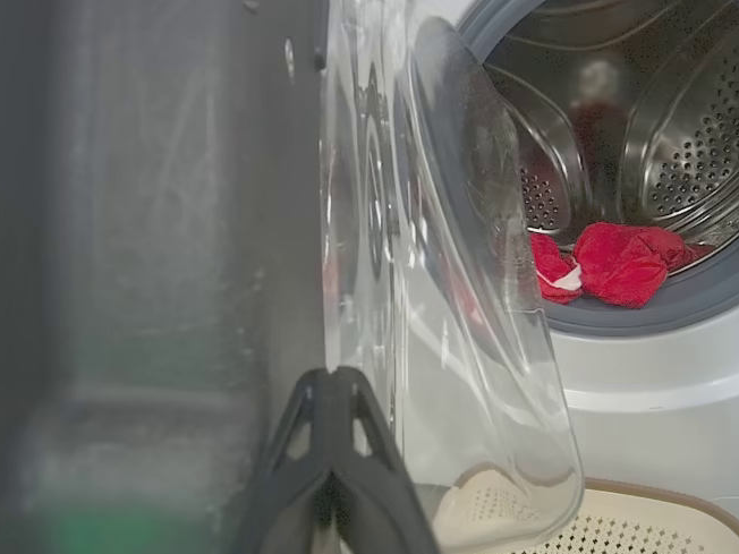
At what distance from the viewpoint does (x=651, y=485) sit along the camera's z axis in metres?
0.57

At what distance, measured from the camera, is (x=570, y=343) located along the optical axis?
0.54 metres

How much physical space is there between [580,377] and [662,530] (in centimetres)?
19.1

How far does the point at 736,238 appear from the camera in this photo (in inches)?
19.35

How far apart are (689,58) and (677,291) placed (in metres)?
0.37

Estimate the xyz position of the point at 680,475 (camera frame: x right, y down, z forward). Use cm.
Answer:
(32.0, 20.4, 55.6)

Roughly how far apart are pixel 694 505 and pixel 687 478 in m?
0.03

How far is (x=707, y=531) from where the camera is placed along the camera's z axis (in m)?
0.54

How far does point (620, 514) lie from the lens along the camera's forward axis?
1.868 feet

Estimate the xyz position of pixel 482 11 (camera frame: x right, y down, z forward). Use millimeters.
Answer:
(85, -199, 434)

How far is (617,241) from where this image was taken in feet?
1.85

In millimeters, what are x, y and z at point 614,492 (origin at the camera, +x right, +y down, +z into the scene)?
(257, 225, 564)

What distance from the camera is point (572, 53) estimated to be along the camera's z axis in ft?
2.47

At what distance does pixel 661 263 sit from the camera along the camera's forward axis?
21.25 inches

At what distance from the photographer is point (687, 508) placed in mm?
542
